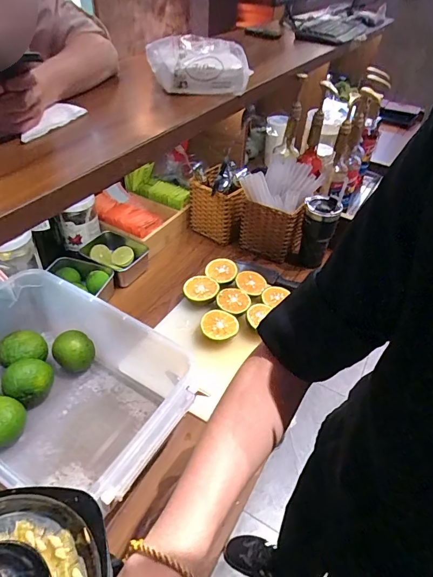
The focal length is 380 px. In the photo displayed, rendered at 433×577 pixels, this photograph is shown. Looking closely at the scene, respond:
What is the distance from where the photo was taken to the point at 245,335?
712 mm

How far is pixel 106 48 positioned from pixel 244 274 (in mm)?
531

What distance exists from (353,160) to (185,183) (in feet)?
1.628

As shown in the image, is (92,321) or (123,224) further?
(123,224)

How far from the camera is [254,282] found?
80.0 centimetres

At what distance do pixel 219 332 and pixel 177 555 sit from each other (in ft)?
1.451

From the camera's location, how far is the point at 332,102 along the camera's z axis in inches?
54.26

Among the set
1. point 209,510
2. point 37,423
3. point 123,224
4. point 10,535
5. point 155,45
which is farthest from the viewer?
point 123,224

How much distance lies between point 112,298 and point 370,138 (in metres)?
0.966

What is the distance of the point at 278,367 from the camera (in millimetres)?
340

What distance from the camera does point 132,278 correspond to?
84.0 cm

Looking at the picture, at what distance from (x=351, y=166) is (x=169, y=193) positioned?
52.8cm

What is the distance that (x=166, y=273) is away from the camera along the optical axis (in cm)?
86.5

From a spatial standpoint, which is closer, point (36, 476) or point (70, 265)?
point (36, 476)

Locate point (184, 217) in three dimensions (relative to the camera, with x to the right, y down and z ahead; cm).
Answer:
(-7.9, -17.8, 95.3)

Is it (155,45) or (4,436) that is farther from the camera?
(155,45)

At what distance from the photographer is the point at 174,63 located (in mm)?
707

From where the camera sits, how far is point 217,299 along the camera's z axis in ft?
2.451

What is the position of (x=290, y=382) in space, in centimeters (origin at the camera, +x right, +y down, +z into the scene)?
(6.8, 8.5, 34.7)

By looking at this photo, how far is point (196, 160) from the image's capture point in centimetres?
96.6

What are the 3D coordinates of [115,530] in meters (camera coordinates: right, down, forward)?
(-0.130, 0.312, 0.491)

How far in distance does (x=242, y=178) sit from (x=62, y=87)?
395 millimetres

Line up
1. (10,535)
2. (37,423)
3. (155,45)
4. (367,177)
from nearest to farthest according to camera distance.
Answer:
1. (10,535)
2. (37,423)
3. (155,45)
4. (367,177)
